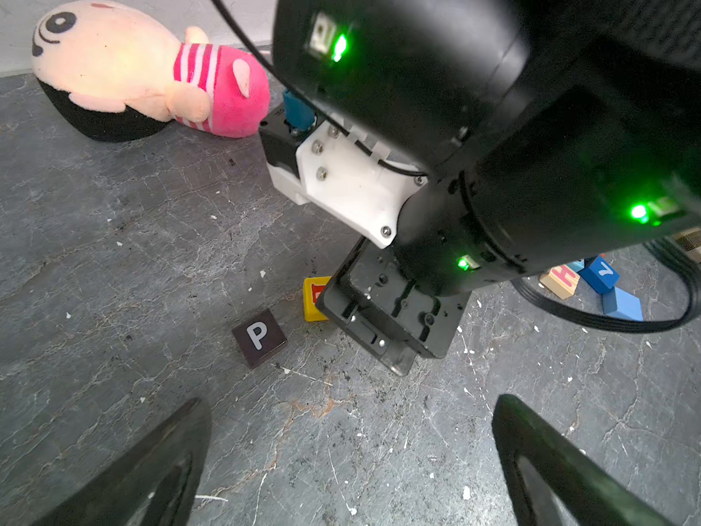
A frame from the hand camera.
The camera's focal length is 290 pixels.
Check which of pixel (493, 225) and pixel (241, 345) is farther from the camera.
pixel (241, 345)
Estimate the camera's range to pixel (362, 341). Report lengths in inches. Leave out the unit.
6.4
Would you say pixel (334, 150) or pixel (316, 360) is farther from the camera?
pixel (316, 360)
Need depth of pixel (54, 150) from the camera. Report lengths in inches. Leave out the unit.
10.3
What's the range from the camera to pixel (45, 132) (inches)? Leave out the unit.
10.5
